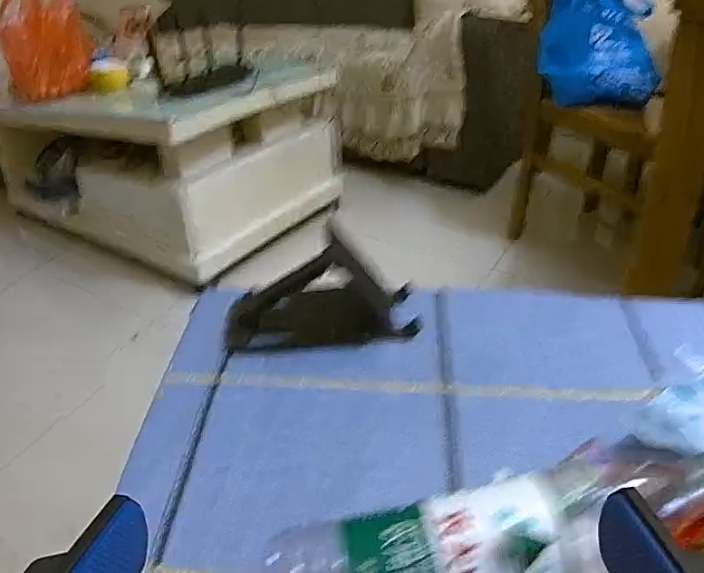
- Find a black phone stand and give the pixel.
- 312,316
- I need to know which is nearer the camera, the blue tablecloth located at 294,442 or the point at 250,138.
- the blue tablecloth located at 294,442
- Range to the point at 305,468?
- 33 cm
